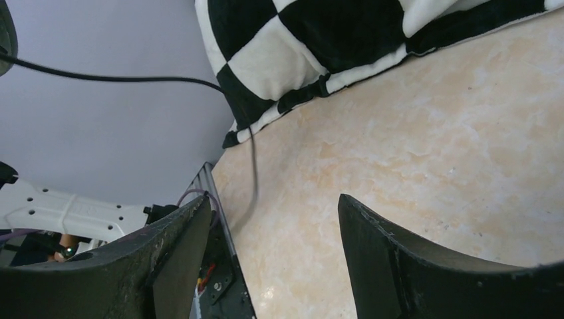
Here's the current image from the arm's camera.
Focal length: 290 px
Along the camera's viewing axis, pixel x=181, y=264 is 10.5 centimeters out.
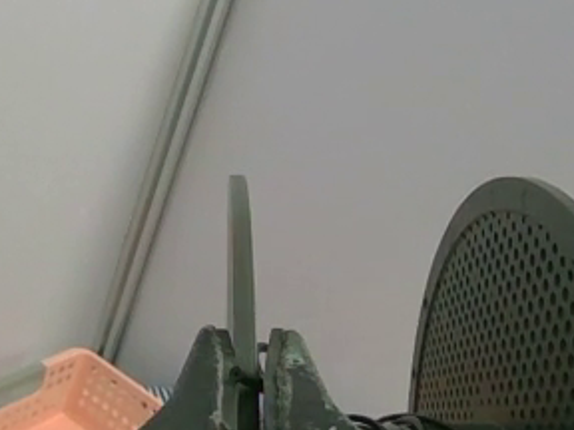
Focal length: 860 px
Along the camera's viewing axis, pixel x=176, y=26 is 96.7 centimeters out.
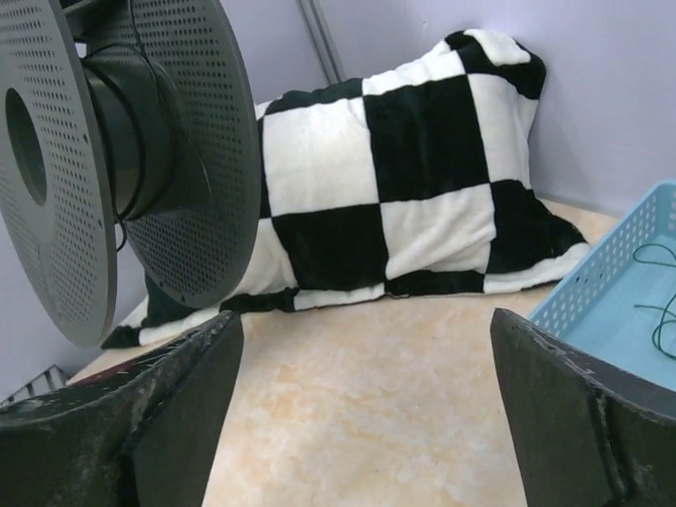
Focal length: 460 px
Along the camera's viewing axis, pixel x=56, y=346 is 81.1 centimeters out.
